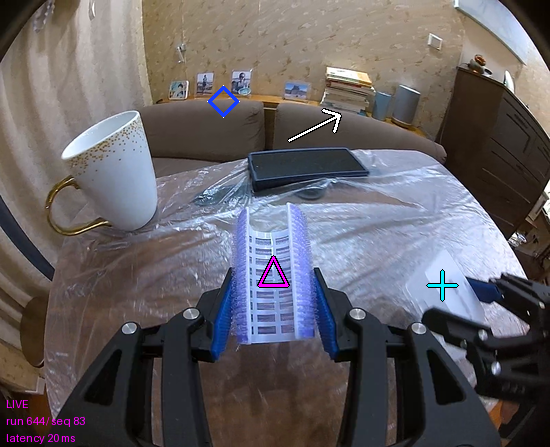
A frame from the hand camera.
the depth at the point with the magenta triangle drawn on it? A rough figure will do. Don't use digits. one hundred three millimetres
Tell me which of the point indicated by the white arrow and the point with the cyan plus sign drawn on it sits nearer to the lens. the point with the cyan plus sign drawn on it
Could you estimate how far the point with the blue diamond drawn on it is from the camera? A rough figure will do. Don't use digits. nine hundred seventy-three millimetres
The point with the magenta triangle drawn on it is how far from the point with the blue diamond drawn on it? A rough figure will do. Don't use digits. one thousand one hundred thirty-four millimetres
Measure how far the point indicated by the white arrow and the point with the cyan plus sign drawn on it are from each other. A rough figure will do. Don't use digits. nine hundred seventy-six millimetres
